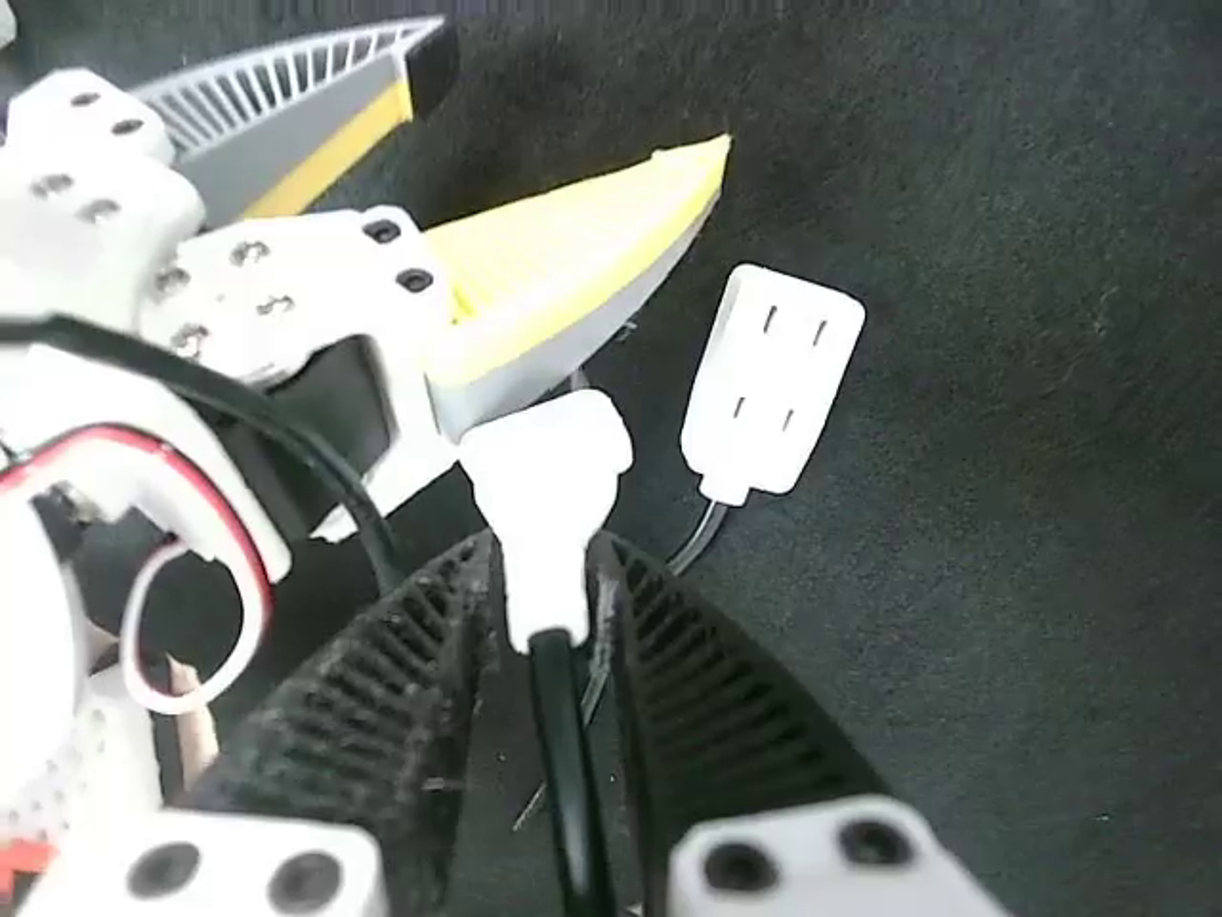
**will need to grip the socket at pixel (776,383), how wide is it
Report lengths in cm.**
3.2 cm

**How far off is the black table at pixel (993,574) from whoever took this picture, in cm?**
23.5 cm

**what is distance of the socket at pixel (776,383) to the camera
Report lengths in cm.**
19.9 cm

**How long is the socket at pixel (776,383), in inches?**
2.2 in

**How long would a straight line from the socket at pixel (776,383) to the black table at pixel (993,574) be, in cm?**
9.0 cm

